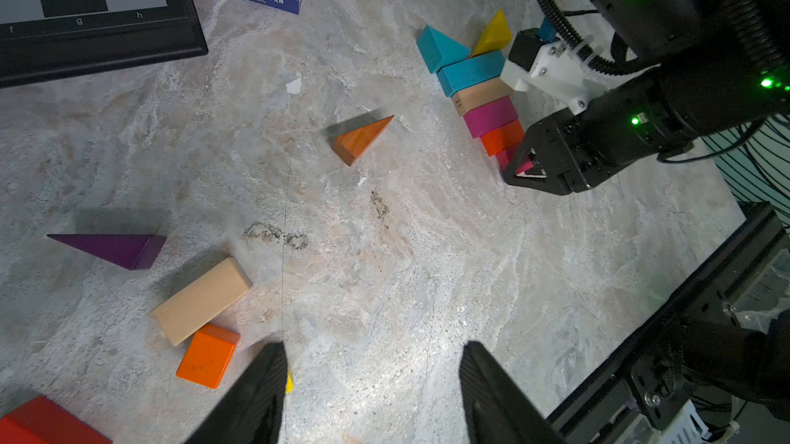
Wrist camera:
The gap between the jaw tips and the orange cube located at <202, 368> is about 6.9 inches.
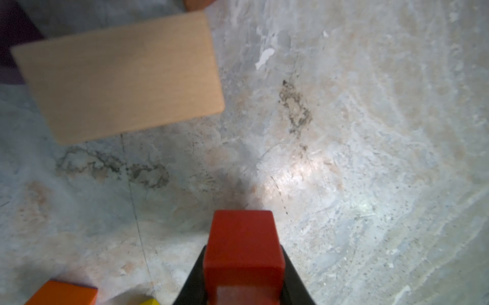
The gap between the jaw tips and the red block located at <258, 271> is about 1.3 inches.
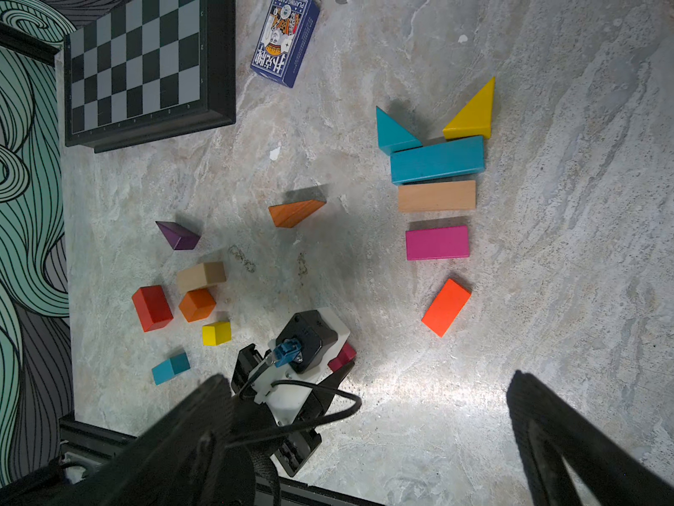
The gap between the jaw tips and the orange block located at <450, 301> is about 7.8 inches.
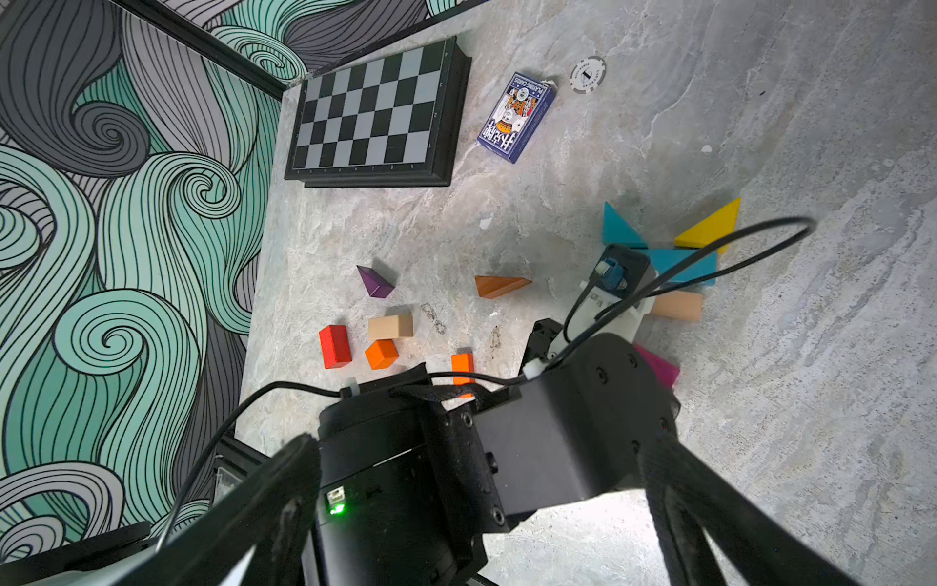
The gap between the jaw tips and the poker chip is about 16.8 inches.
